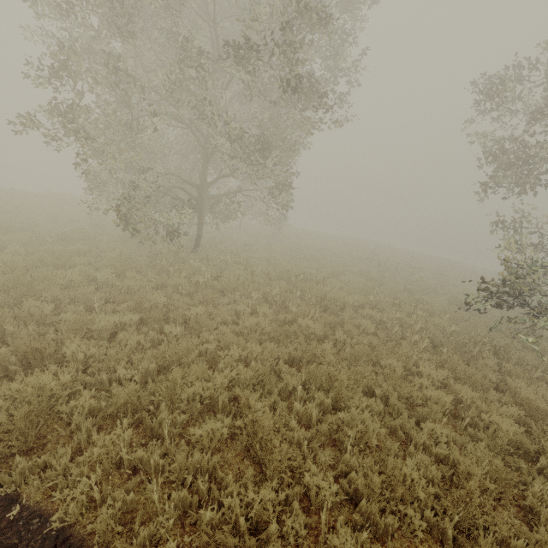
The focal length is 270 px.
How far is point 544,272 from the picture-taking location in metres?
9.23

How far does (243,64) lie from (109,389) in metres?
8.27

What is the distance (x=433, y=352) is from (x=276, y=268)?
7954mm

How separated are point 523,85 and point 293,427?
45.0 ft

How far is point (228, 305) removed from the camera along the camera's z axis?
913 centimetres

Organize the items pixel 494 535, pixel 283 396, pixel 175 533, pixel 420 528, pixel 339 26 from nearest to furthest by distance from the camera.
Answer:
pixel 175 533 < pixel 420 528 < pixel 494 535 < pixel 283 396 < pixel 339 26

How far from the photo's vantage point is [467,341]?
8.78 metres

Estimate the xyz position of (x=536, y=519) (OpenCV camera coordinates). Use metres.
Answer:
(3.63, 3.39, 3.79)

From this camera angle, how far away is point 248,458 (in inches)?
158

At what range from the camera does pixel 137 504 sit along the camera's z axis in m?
3.17

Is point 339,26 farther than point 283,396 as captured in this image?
Yes

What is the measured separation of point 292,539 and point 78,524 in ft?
7.44

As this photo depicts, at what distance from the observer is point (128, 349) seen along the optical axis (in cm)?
512

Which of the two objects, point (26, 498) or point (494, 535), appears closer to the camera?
point (26, 498)

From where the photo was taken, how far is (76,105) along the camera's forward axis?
8.91 metres

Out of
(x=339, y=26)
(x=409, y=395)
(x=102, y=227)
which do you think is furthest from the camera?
(x=102, y=227)

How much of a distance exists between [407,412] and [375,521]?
2.61 meters

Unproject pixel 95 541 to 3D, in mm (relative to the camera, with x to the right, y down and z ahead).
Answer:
(-1687, 2529, 2590)

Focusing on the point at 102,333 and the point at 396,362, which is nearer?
the point at 102,333

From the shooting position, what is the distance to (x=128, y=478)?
3430 mm

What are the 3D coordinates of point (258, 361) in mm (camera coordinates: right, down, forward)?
(-326, 1804, 5633)

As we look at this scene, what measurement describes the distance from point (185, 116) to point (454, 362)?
12.1 m
